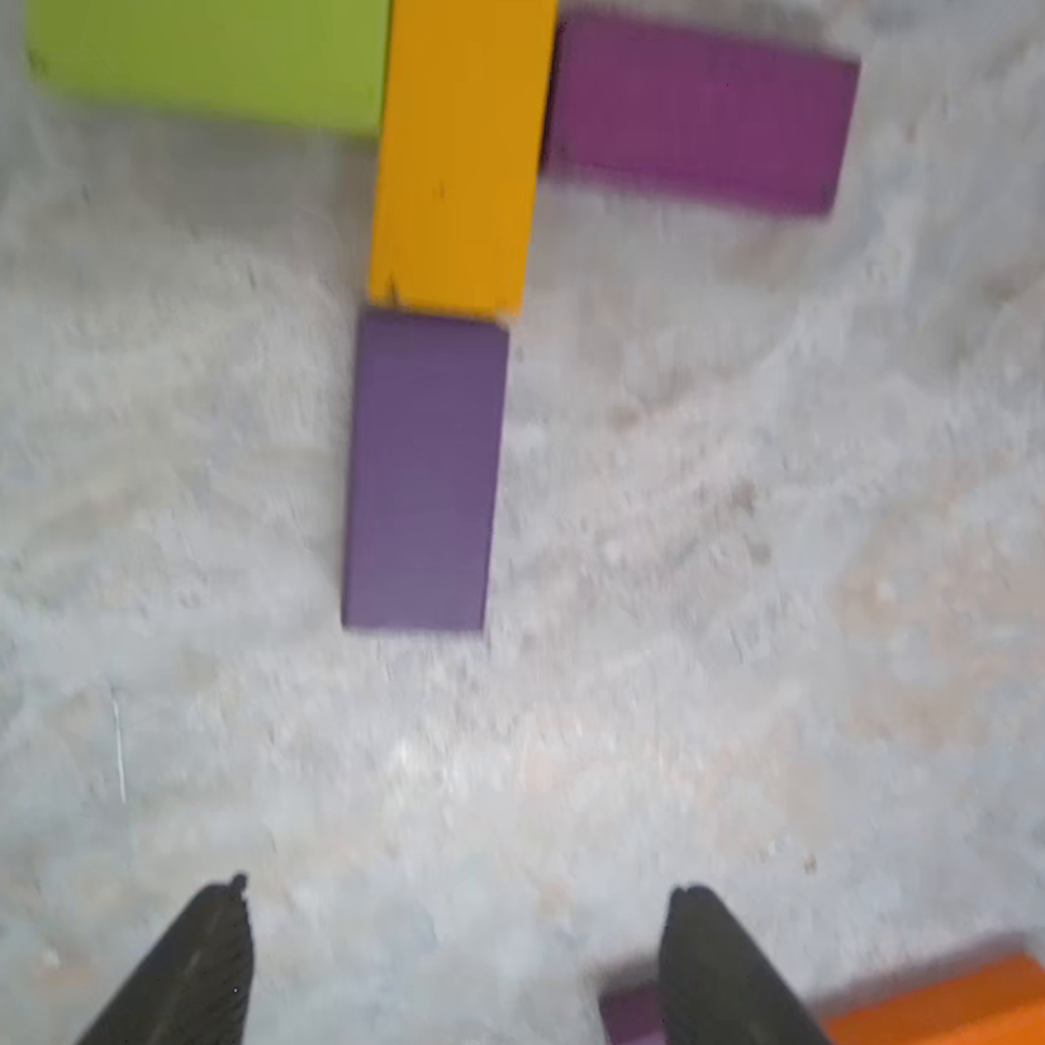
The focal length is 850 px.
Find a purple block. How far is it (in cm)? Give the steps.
Position in the image: (685, 114)
Endpoints: (553, 89), (846, 138)
Size in pixels = sqrt((846 - 553)^2 + (138 - 89)^2) = 297 px
Actual size: about 5.8 cm
Distance from the camera = focal length * actual size / size in pixels = 850 * 5.8 / 297 = 16.6 cm
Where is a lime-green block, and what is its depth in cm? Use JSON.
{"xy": [186, 8], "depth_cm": 14.3}
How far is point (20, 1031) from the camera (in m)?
0.19
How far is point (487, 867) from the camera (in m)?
0.20
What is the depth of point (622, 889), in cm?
20.6
